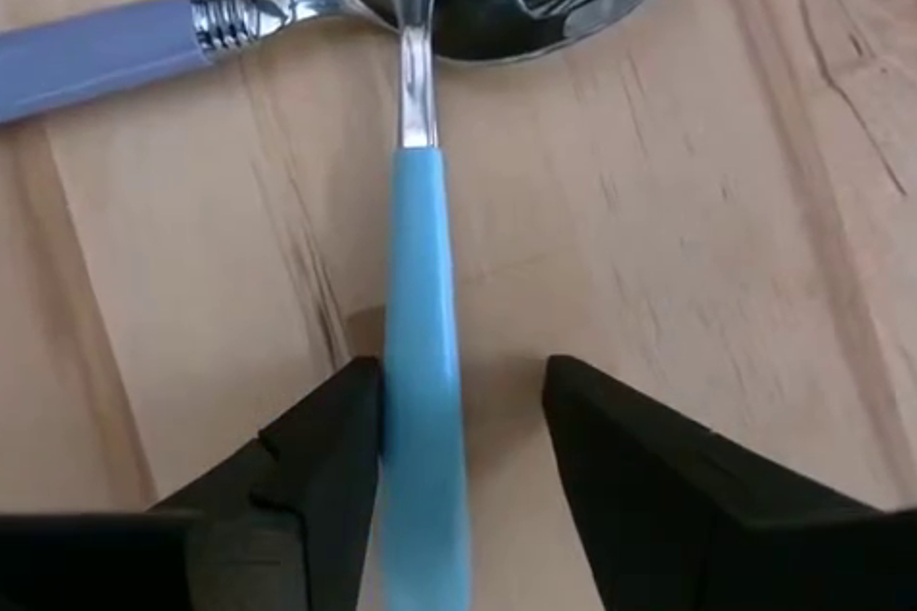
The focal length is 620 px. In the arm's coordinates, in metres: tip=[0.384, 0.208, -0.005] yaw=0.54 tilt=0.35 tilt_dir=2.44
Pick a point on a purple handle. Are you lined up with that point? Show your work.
Purple handle: at (0, 72)
Where the gripper would land: (475, 381)
Error right in the image ≈ -0.079 m
Error up in the image ≈ 0.053 m
Image right, in the arm's axes = (cos(yaw), sin(yaw)) = (cos(0.54), sin(0.54)) = (0.858, 0.514)
Image up, in the arm's axes = (-sin(yaw), cos(yaw)) = (-0.514, 0.858)
Move = error right × image right + error up × image up = -0.079 × (0.858, 0.514) + 0.053 × (-0.514, 0.858) = (-0.095, 0.005) m
Goal = tip + move = (0.384, 0.208) + (-0.095, 0.005) = (0.289, 0.213) m
Length of the move = √((-0.095)² + 0.005²) = 0.095 m
Lined up (within 0.02 m)? 0.095 ≥ 0.02, so no
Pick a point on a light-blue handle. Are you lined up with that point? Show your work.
Light-blue handle: at (420, 314)
Where the gripper would land: (475, 381)
Error right in the image ≈ -0.008 m
Error up in the image ≈ 0.013 m
Image right, in the arm's axes = (cos(yaw), sin(yaw)) = (cos(0.54), sin(0.54)) = (0.858, 0.514)
Image up, in the arm's axes = (-sin(yaw), cos(yaw)) = (-0.514, 0.858)
Move = error right × image right + error up × image up = -0.008 × (0.858, 0.514) + 0.013 × (-0.514, 0.858) = (-0.014, 0.007) m
Goal = tip + move = (0.384, 0.208) + (-0.014, 0.007) = (0.370, 0.215) m
Length of the move = √((-0.014)² + 0.007²) = 0.016 m
Lined up (within 0.02 m)? 0.016 < 0.02, so yes
